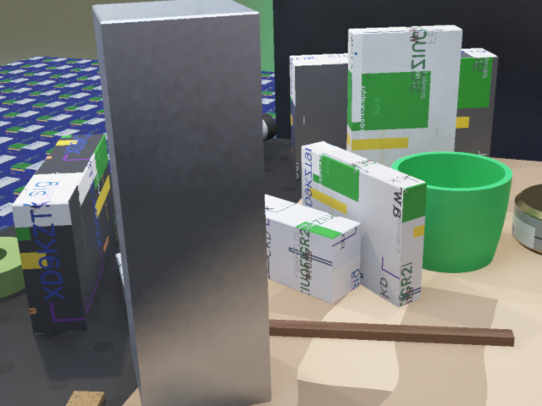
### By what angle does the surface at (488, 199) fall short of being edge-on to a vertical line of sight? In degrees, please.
1

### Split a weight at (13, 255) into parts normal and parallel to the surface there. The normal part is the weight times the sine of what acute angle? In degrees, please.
90

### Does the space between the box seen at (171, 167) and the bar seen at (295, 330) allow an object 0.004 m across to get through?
Yes.

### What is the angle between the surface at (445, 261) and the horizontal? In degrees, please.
79

